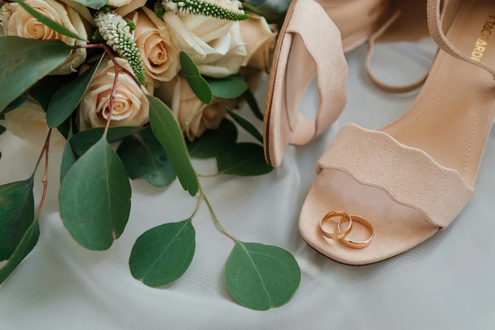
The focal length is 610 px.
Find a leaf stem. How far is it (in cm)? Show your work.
Location: (46, 172)
Opposite edges: (37, 218), (50, 128)
Apparent span = √((50 - 37)² + (218 - 128)²) = 91 px
True span ≈ 5.2 cm
Distance from the camera = focal length × true span / apparent span = 610 × 5.2 / 91 = 34.9 cm
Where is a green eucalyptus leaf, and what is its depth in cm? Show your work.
Location: (96, 197)
Opposite edges: (92, 249), (102, 138)
Apparent span = √((102 - 92)² + (249 - 138)²) = 111 px
True span ≈ 6.0 cm
Distance from the camera = focal length × true span / apparent span = 610 × 6.0 / 111 = 33.0 cm
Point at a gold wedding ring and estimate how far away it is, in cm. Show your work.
Location: (354, 243)
Opposite edges: (343, 217), (366, 246)
Apparent span = √((366 - 343)² + (246 - 217)²) = 37 px
True span ≈ 2.3 cm
Distance from the camera = focal length × true span / apparent span = 610 × 2.3 / 37 = 37.9 cm
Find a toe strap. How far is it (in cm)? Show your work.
Location: (399, 172)
Opposite edges: (333, 141), (466, 203)
Apparent span = √((466 - 333)² + (203 - 141)²) = 147 px
True span ≈ 9.1 cm
Distance from the camera = focal length × true span / apparent span = 610 × 9.1 / 147 = 37.8 cm
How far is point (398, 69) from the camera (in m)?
0.480
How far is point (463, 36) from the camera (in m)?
0.484
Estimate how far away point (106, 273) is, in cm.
37.2
